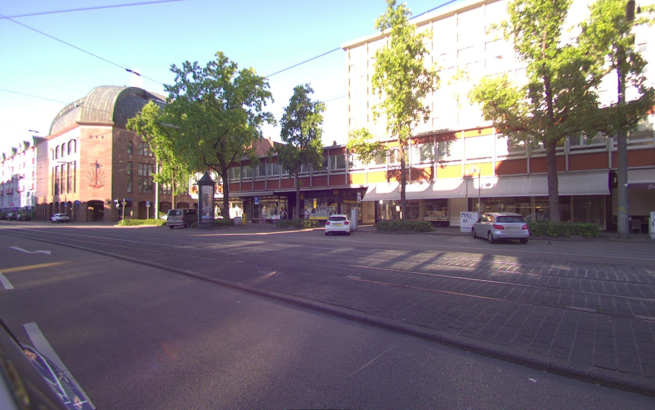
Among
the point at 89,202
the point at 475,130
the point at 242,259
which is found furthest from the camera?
the point at 89,202

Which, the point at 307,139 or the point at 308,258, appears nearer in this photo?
the point at 308,258

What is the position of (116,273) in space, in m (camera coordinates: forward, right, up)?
(8.09, -4.90, -1.60)

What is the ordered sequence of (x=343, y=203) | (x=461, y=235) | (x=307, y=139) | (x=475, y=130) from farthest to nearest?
(x=343, y=203), (x=307, y=139), (x=475, y=130), (x=461, y=235)

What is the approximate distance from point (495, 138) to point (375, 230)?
11.4m

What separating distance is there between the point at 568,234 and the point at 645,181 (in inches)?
223

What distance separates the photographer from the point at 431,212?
31.6 m

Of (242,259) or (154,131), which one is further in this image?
(154,131)

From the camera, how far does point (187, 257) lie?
10.3m

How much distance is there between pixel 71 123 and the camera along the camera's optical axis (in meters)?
61.0

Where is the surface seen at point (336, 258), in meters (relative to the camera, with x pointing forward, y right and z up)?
(10.14, 0.43, -1.57)

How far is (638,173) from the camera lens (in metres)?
20.2

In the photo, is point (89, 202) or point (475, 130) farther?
point (89, 202)

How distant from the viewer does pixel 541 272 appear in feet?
25.2

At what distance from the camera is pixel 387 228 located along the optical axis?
24908mm

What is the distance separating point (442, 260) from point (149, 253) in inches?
382

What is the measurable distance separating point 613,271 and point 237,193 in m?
40.3

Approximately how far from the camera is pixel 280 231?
30.1 m

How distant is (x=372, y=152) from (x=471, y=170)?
729 cm

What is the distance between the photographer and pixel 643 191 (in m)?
22.0

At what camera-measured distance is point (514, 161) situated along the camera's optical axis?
24900 millimetres

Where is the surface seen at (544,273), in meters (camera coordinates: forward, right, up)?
(7.55, 4.93, -1.50)

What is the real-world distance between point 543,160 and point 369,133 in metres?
12.3
